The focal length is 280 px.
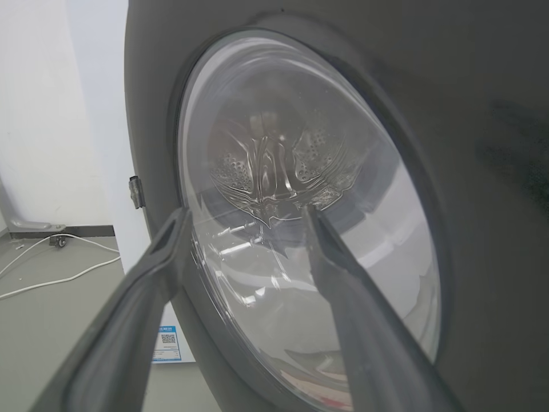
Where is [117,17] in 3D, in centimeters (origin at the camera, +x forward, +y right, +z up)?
(32.0, -19.4, 23.4)

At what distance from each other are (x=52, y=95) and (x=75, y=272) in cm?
59.9

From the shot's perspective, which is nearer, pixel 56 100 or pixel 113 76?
pixel 113 76

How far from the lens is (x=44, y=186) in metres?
0.985

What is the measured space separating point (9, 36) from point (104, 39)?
0.783 meters

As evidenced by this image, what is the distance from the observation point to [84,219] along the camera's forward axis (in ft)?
3.513

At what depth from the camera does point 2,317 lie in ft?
2.404

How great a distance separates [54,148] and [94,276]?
0.477m

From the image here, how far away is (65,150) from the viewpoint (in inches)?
36.56

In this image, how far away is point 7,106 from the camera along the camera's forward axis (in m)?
0.838

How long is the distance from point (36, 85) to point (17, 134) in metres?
0.203

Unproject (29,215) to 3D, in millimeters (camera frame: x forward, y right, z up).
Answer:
(1031, -979, -39)

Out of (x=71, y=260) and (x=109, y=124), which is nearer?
(x=109, y=124)

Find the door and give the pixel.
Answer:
(518, 228)

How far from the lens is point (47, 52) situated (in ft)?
2.547

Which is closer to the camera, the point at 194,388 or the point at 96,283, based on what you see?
the point at 194,388

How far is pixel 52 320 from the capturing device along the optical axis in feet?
2.426

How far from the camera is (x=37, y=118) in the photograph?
867mm
